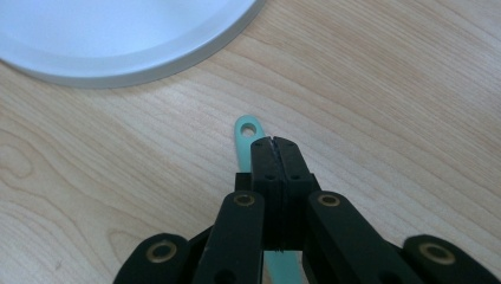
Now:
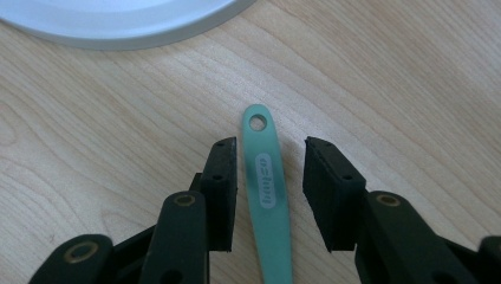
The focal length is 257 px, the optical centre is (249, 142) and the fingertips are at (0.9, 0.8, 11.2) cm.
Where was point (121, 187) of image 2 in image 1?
[127, 205]
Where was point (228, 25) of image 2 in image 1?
[215, 57]
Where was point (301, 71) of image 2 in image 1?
[282, 86]
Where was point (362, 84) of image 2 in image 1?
[336, 90]
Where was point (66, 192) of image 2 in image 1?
[75, 215]
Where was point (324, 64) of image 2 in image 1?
[300, 78]
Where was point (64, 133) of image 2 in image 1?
[75, 160]
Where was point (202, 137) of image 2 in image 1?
[200, 151]
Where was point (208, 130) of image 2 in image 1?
[205, 144]
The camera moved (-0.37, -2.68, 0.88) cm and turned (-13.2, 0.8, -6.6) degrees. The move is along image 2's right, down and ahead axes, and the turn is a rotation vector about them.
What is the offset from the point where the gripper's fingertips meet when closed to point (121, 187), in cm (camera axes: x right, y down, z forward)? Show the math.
Same point in image 1: (127, 205)
Lens distortion: small
Without the rotation = (127, 205) rotated by (13.2, -0.8, 6.6) degrees = (122, 131)
Disparity in y = 131 − 187 = -56 px
Pixels from centre = 131 − 142 = -11 px
Depth = (focal length × move down − pixels from centre × move ahead) / disparity = (257 × (-2.68) − (-11) × 0.88) / (-56) = (-688.76 − (-9.68)) / (-56) = -679.08 / (-56) = 12.1 cm
Right of the camera = (x − centre x) × depth / focal length = (121 − 249) × 12.1 / 257 = -6.0 cm
Down from the camera = (y − centre y) × depth / focal length = (187 − 142) × 12.1 / 257 = 2.1 cm
Offset = (right, down, depth) − fingertips = (-6.0, 2.1, 12.1) − (0.9, 0.8, 11.2) = (-6.9, 1.3, 0.9) cm
Between the fingers? no
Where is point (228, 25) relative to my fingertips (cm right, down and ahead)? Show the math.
Same point in image 1: (215, 57)
Lens distortion: small
Without the rotation = (215, 57) rotated by (13.2, -0.8, 6.6) degrees = (222, -20)
Disparity in y = -20 − 25 = -45 px
Pixels from centre = -20 − 142 = -162 px
Depth = (focal length × move down − pixels from centre × move ahead) / disparity = (257 × (-2.68) − (-162) × 0.88) / (-45) = (-688.76 − (-142.56)) / (-45) = -546.2 / (-45) = 12.1 cm
Right of the camera = (x − centre x) × depth / focal length = (228 − 249) × 12.1 / 257 = -1.0 cm
Down from the camera = (y − centre y) × depth / focal length = (25 − 142) × 12.1 / 257 = -5.5 cm
Offset = (right, down, depth) − fingertips = (-1.0, -5.5, 12.1) − (0.9, 0.8, 11.2) = (-1.9, -6.3, 0.9) cm
Between the fingers? no
